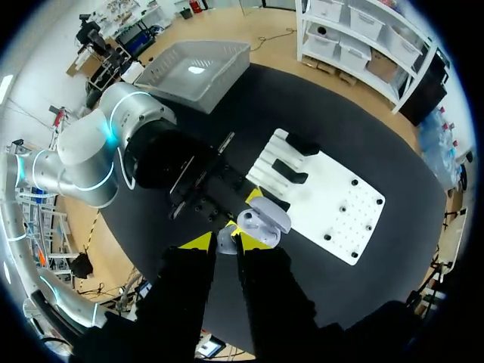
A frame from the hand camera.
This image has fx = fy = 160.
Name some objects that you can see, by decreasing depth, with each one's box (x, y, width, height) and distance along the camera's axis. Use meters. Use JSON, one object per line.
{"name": "cardboard box", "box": [302, 56, 16, 12], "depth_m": 1.157}
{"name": "cardboard box", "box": [317, 62, 20, 13], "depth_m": 1.111}
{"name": "cardboard box", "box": [339, 71, 18, 16], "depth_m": 1.016}
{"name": "gray plastic crate", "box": [135, 41, 115, 72], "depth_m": 0.435}
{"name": "white perforated board", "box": [247, 129, 138, 136], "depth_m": 0.253}

